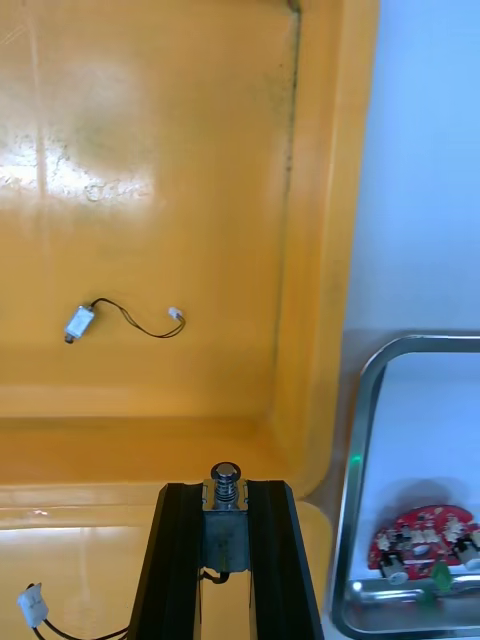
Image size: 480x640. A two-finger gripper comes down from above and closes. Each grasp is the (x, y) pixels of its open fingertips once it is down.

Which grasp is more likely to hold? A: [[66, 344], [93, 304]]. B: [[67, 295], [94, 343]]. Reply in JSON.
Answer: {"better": "B", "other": "slips"}

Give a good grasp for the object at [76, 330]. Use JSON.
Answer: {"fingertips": [[57, 311], [101, 338]]}

